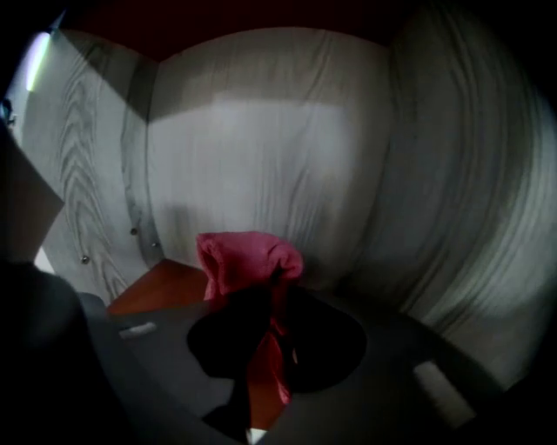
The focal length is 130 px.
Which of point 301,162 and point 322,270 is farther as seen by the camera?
point 322,270

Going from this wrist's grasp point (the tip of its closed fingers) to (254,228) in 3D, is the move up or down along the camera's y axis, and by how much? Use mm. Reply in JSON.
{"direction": "up", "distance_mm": 47}

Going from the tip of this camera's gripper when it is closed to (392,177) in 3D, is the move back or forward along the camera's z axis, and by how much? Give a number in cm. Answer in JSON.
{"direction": "back", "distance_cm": 3.4}

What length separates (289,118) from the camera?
0.268ft

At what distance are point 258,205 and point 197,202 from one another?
0.063 meters

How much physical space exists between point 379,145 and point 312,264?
119 millimetres

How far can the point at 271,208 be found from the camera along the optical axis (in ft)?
0.358

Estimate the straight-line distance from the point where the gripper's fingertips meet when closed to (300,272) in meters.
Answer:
0.028

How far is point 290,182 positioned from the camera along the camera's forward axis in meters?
0.099

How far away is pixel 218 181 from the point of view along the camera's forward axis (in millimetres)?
106

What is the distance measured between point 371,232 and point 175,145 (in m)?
0.196

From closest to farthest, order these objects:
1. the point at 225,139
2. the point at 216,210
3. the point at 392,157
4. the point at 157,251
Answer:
1. the point at 392,157
2. the point at 225,139
3. the point at 216,210
4. the point at 157,251

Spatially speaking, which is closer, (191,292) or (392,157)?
(392,157)

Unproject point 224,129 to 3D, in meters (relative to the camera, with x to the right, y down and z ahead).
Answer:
(-0.043, -0.075, 0.090)

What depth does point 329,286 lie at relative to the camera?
131mm

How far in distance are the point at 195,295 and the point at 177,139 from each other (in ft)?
0.535

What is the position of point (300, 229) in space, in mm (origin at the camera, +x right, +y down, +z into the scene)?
(19, 7, 112)

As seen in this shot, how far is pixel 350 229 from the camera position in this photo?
0.346 ft

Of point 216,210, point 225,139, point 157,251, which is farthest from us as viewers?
point 157,251

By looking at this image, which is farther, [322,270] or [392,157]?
[322,270]

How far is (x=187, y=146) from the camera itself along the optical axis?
0.098m

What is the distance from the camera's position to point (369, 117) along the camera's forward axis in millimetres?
71

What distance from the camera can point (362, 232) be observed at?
10.4 centimetres

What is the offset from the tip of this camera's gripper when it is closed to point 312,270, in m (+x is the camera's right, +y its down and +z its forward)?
(0.042, -0.002, 0.020)

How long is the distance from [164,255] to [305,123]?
0.236m

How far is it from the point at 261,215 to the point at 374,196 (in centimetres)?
9.6

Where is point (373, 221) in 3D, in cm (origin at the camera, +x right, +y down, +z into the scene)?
(7.8, 0.0, 9.3)
